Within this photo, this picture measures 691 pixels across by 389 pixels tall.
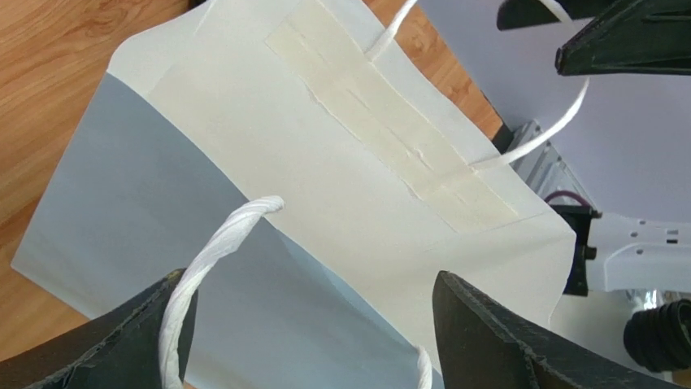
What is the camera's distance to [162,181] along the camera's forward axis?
185 mm

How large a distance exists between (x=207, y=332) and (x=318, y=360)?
0.061 m

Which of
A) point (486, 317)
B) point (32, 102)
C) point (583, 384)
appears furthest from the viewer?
point (32, 102)

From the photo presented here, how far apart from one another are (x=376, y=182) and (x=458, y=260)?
0.211 ft

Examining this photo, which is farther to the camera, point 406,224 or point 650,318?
point 650,318

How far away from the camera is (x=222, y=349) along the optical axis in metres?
0.267

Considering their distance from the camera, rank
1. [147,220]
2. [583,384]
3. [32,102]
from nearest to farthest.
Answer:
[583,384] → [147,220] → [32,102]

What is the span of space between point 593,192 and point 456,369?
2.685ft

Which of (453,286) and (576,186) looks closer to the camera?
(453,286)

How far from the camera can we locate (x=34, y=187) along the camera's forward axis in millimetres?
371

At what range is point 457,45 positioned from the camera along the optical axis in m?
0.768

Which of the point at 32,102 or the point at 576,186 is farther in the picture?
the point at 576,186

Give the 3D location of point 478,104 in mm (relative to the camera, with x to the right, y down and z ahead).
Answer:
(183, -124, 749)

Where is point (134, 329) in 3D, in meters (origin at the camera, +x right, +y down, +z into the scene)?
(-0.040, 0.026, 0.097)

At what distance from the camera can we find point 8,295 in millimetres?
339

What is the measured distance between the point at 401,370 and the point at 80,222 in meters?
0.161

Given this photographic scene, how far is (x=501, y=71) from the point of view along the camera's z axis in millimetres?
774

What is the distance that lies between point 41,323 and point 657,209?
828mm

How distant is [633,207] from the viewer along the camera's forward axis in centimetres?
83.5

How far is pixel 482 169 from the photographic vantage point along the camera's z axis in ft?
0.940

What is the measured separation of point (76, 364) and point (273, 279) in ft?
0.378

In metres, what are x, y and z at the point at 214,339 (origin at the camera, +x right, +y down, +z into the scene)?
(-0.067, 0.073, 0.261)

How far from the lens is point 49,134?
0.388 metres
